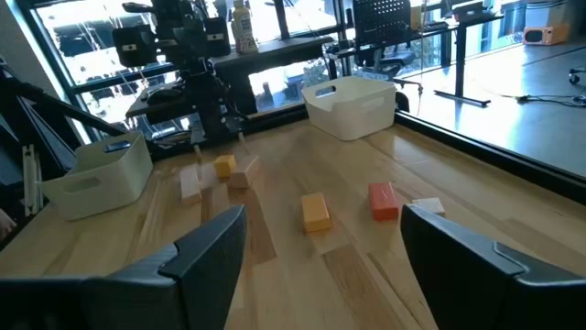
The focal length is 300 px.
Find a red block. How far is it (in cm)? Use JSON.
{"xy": [383, 202], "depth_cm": 36.0}
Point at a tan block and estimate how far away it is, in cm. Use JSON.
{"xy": [247, 170], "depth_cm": 49.2}
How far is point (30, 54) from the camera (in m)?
2.573
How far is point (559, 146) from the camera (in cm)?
196.4
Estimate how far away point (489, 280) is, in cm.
6.4
